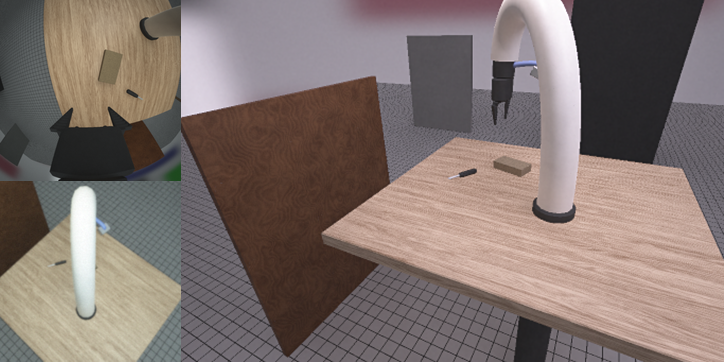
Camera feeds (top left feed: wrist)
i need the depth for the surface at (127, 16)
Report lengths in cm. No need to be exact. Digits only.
17

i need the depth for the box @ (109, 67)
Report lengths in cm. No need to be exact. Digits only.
21

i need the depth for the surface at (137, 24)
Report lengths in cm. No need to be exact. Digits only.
17

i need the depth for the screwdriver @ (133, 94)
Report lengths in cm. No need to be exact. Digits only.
26

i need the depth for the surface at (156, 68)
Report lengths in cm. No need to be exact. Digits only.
23

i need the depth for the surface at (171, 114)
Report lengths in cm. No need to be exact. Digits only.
127

